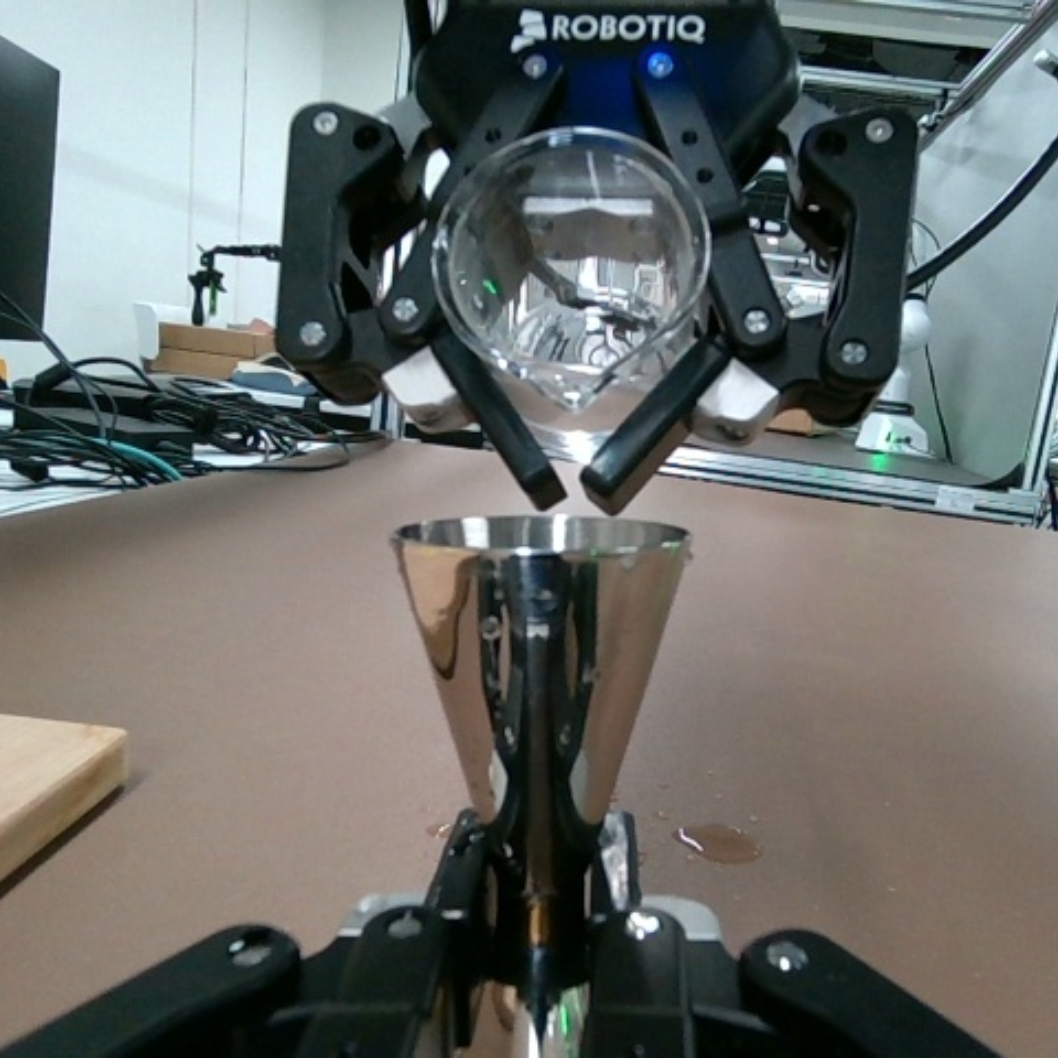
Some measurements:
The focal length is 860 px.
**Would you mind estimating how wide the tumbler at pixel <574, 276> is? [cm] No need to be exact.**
about 6cm

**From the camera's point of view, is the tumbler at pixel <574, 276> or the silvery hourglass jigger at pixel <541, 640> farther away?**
the tumbler

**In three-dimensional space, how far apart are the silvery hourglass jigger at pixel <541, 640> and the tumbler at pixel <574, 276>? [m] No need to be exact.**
about 0.11m

